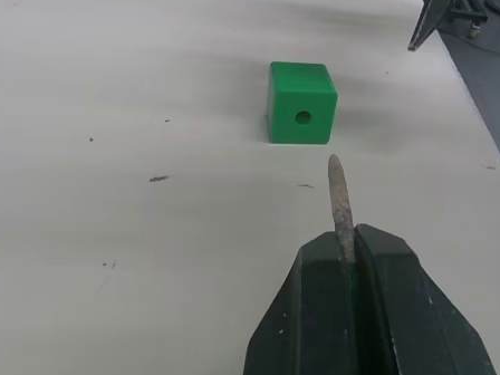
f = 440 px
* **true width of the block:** 3cm
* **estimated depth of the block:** 20cm
